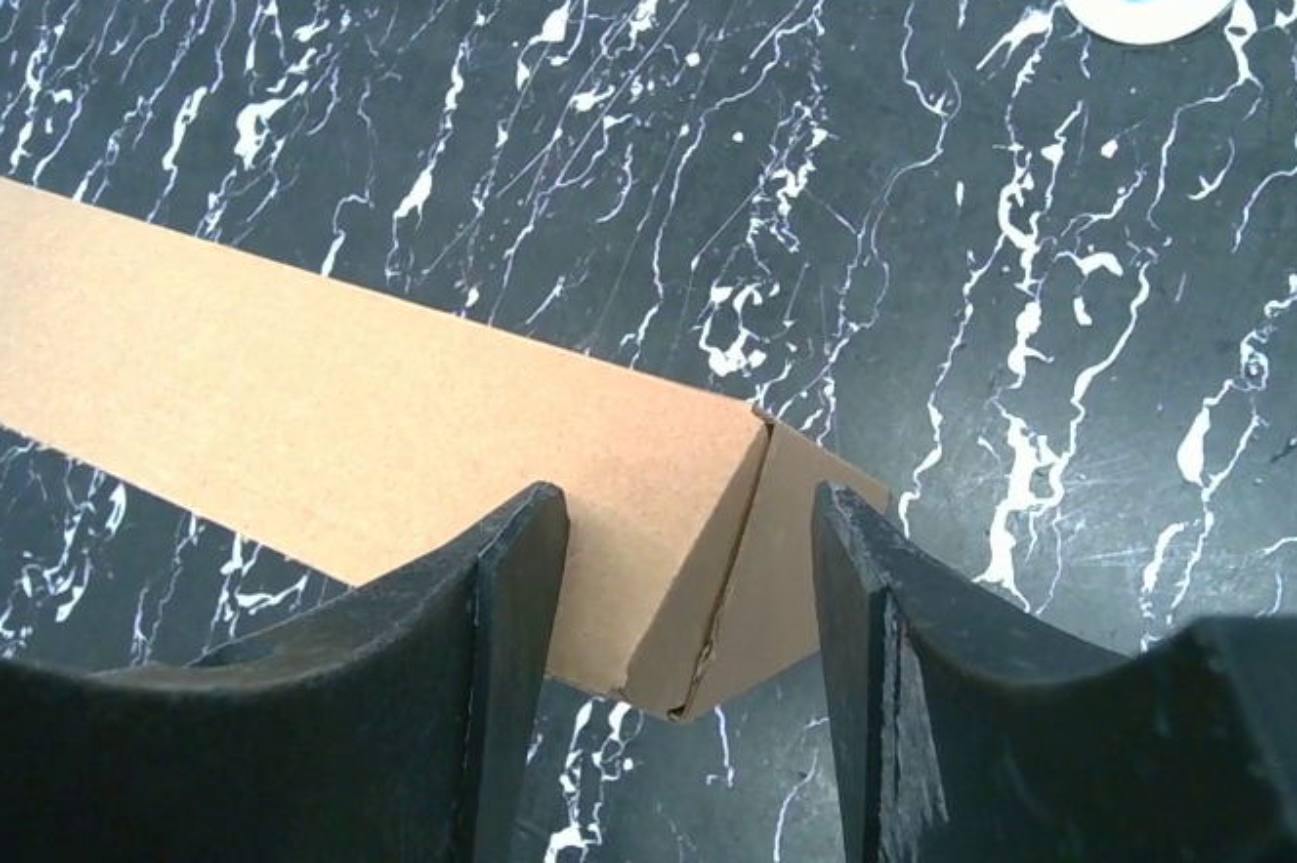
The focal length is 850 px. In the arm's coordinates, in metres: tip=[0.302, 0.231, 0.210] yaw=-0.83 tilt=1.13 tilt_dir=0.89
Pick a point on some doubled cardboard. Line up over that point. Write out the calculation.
Doubled cardboard: pixel (333, 414)
Spot straight below the gripper: (686, 504)
Gap right in the image ~ -0.079 m
Gap up in the image ~ 0.022 m
Image right, in the arm's axes = (cos(yaw), sin(yaw)) = (cos(-0.83), sin(-0.83)) = (0.675, -0.738)
Image up, in the arm's axes = (-sin(yaw), cos(yaw)) = (0.738, 0.675)
Move = gap right * image right + gap up * image up = -0.079 * (0.675, -0.738) + 0.022 * (0.738, 0.675) = (-0.037, 0.073) m
Target = tip + move = (0.302, 0.231) + (-0.037, 0.073) = (0.265, 0.304) m
Length of the move = sqrt((-0.037)**2 + 0.073**2) = 0.082 m
Already lined up (within 0.02 m)? 0.082 >= 0.02, so no
